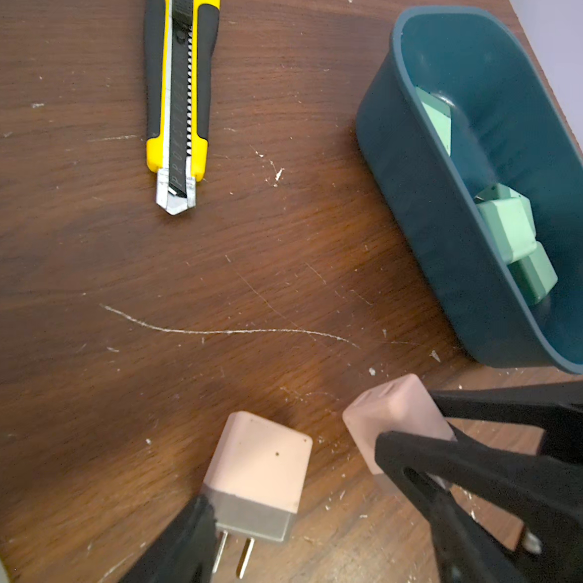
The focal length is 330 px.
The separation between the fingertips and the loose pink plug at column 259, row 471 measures 57 millimetres.
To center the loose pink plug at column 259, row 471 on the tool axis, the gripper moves 25 millimetres to the left and 34 millimetres down.
